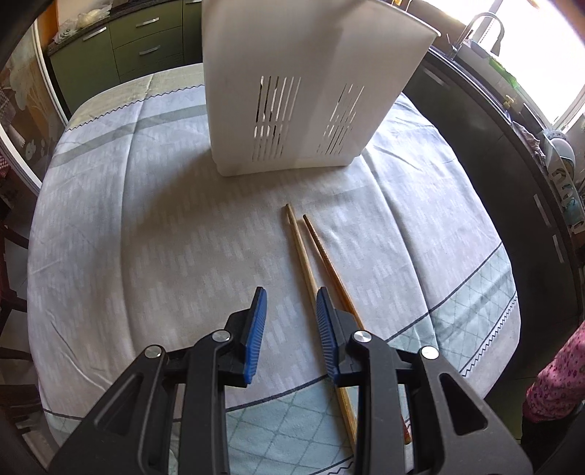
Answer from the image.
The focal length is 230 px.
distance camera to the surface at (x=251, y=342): 0.077 m
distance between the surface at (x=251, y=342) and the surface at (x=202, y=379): 0.025 m
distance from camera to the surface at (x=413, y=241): 0.194 m
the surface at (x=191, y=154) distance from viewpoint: 0.185 m
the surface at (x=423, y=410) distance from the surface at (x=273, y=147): 0.176 m
